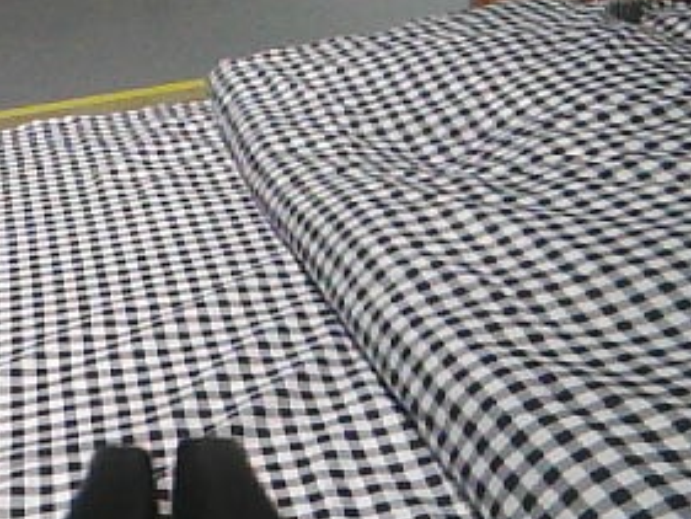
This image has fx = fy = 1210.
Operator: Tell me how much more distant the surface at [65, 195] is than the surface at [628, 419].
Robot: 52.9 centimeters.
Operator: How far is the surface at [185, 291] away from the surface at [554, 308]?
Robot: I'd say 34.6 centimeters.
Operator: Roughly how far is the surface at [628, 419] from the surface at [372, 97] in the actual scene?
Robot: roughly 63.4 centimeters
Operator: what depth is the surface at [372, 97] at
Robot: The depth is 132.0 centimeters.
